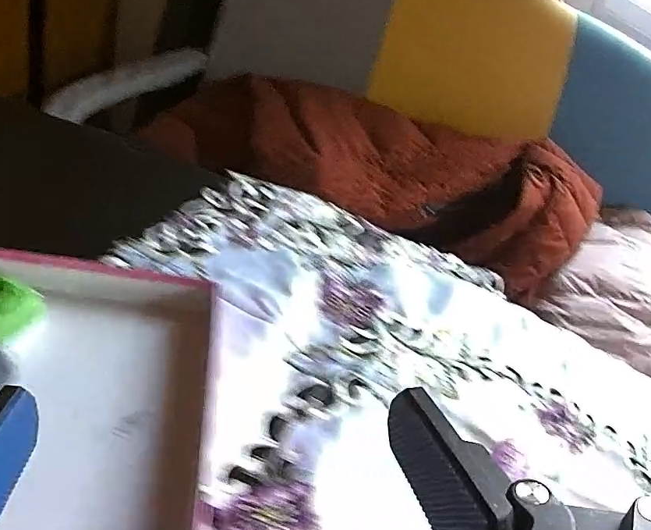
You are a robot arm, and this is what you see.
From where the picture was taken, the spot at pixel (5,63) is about 0.943 m away.
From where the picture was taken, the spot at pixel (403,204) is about 0.689 m away.
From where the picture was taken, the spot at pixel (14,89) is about 1.017 m away.
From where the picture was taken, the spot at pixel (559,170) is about 0.722 m away.
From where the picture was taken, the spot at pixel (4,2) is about 0.851 m away.
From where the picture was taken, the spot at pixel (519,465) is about 0.337 m away.
